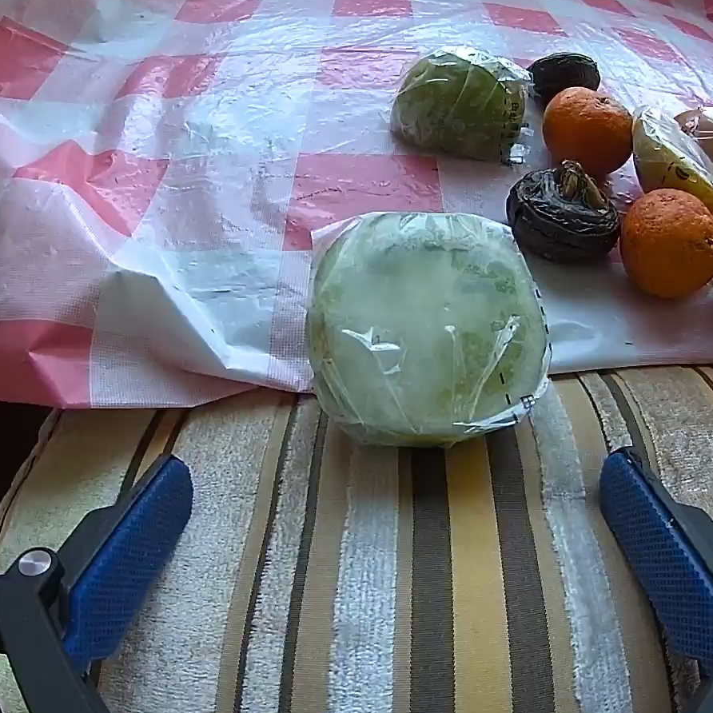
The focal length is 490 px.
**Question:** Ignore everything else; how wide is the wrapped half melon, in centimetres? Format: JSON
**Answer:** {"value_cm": 5.9}

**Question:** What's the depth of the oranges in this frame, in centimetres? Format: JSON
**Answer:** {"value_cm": 14.0}

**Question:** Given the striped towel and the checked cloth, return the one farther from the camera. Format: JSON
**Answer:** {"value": "checked cloth"}

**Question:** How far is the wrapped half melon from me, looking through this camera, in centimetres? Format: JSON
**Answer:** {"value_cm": 11.2}

